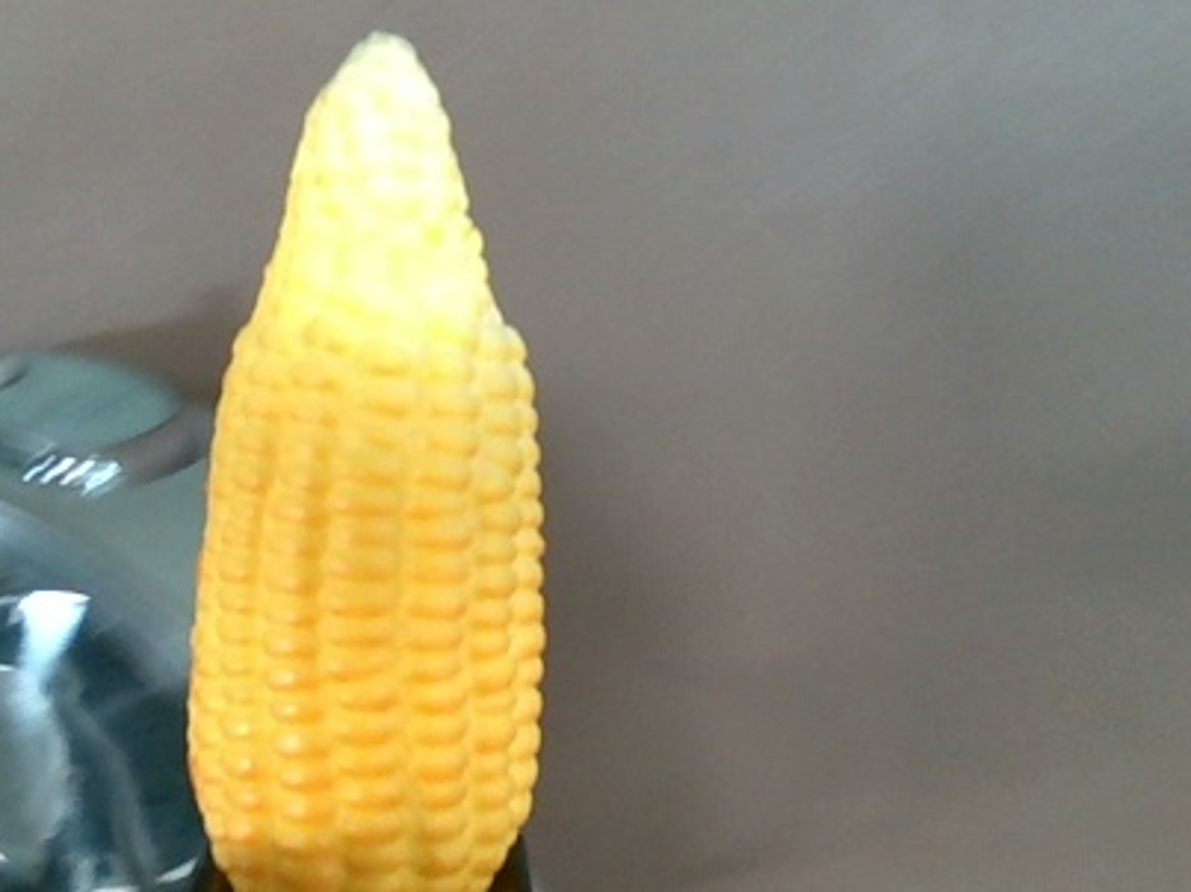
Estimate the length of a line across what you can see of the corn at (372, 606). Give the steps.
Physical span ≈ 4.2 cm
Opposite edges: (196, 606), (542, 606)
Span in the image = 542 - 196 = 346 px
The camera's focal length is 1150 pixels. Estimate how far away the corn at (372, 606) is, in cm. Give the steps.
Depth = focal length · physical span / span in the image = 1150 · 4.2 / 346 = 14.0 cm
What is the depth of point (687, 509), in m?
0.34
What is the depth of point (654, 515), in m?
0.34
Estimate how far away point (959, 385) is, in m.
0.32
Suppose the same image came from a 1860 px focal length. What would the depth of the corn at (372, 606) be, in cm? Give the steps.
Depth = focal length · physical span / span in the image = 1860 · 4.2 / 346 = 22.6 cm
